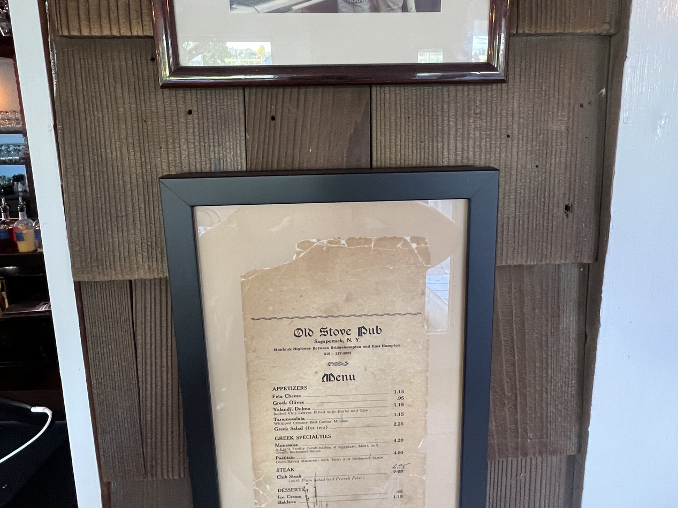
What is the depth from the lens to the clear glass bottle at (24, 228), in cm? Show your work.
Edge pixels: (20, 198), (31, 252)
Physical size parallel to the image plane ~ 24.3 cm
Size in pixels = sqrt((31 - 20)**2 + (252 - 198)**2) = 55 px
Focal length ~ 500 px
Depth = focal length * physical size / size in pixels = 500 * 24.3 / 55 = 220.9 cm
